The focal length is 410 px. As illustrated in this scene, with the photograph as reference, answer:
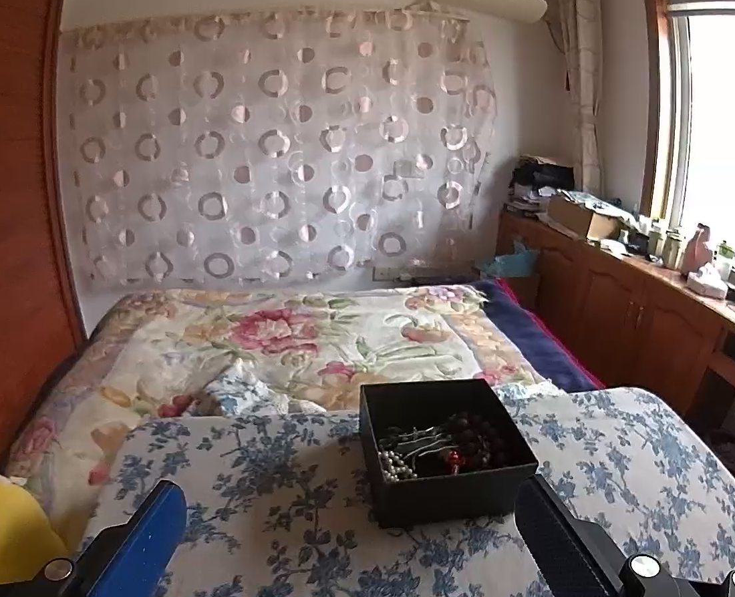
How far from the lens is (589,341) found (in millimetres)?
1636

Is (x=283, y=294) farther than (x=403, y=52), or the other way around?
(x=403, y=52)

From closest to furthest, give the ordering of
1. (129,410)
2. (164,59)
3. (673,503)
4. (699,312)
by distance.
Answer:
1. (673,503)
2. (129,410)
3. (699,312)
4. (164,59)

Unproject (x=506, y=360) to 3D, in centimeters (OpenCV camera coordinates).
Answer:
(39.8, 16.7, 112.1)

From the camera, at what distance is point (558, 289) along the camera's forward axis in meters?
1.85

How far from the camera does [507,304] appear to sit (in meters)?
1.46

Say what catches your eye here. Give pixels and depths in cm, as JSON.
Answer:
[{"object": "bed", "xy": [299, 340], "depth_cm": 117.6}, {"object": "wooden cabinets", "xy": [647, 320], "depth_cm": 132.0}, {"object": "jewelry", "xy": [436, 447], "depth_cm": 34.8}]

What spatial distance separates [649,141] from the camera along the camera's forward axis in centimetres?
160.1

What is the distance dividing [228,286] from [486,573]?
2086 millimetres

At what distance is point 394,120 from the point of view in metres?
2.02

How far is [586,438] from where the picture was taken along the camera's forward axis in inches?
15.34

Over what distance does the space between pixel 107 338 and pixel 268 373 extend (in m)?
0.54

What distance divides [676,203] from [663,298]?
0.81 meters

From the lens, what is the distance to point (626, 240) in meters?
1.64

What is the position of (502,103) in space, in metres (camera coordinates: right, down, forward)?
(0.773, -1.149, 2.102)

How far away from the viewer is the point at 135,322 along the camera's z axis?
3.803 ft

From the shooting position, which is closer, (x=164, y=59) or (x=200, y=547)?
(x=200, y=547)

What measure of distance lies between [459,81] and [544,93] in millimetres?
575
